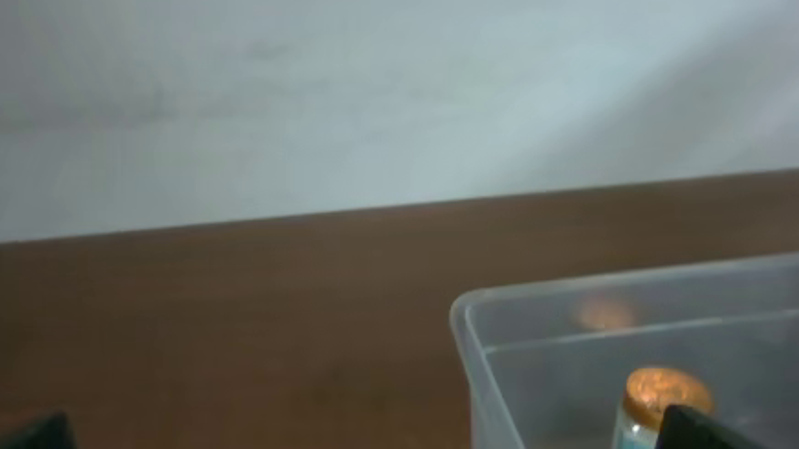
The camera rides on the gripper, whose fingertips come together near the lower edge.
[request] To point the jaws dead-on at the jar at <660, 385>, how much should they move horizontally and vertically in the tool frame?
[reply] 14.2 cm right; 12.4 cm down
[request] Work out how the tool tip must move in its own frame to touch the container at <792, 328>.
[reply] 22.8 cm right; 11.6 cm down; 19.3 cm forward
